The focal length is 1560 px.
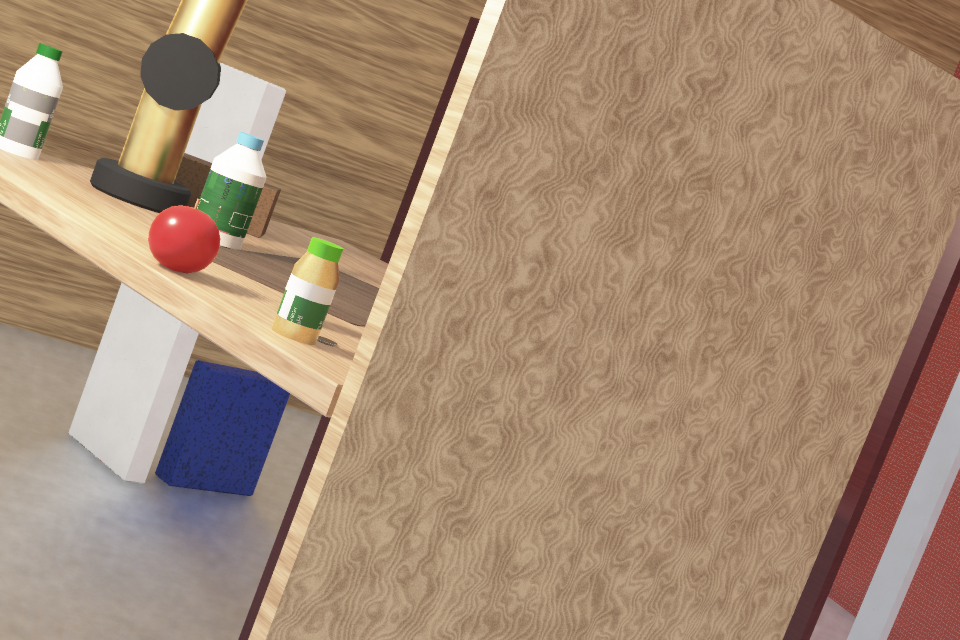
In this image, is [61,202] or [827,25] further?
[61,202]

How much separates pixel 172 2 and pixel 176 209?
118.10 inches

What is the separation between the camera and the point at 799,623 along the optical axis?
6.081ft

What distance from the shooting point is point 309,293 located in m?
1.386

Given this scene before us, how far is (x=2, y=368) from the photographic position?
3.927 meters

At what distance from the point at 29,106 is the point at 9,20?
2454 millimetres

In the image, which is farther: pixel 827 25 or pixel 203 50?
pixel 203 50

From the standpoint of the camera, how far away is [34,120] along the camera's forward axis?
6.379 ft

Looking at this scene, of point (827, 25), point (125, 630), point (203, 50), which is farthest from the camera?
point (125, 630)

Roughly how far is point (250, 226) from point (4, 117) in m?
0.335

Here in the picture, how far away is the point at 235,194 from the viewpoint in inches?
71.43

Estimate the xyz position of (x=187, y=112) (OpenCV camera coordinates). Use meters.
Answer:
(-0.360, -0.255, 1.915)

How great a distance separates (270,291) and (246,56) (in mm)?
2945

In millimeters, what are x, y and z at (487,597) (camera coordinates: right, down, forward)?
(7, 252, 1414)

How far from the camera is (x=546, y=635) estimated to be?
1.488 metres

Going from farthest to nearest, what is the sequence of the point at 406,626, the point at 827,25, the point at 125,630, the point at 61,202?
the point at 125,630 → the point at 61,202 → the point at 827,25 → the point at 406,626

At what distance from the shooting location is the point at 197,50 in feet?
6.170

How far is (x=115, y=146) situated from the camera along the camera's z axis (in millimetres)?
4387

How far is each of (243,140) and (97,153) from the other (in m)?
2.686

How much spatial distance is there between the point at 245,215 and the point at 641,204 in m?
0.620

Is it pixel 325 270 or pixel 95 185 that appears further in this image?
pixel 95 185

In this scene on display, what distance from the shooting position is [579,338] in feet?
4.519

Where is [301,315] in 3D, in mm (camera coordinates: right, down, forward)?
(-159, -4, 1388)
